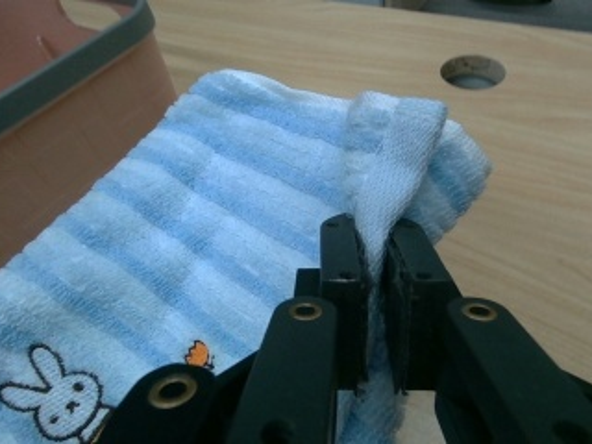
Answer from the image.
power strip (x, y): not in this picture
point (47, 306) distance from lens: 0.117m
point (76, 232)/the white hem strip closer to camera: the white hem strip
distance camera to point (152, 52): 0.270m
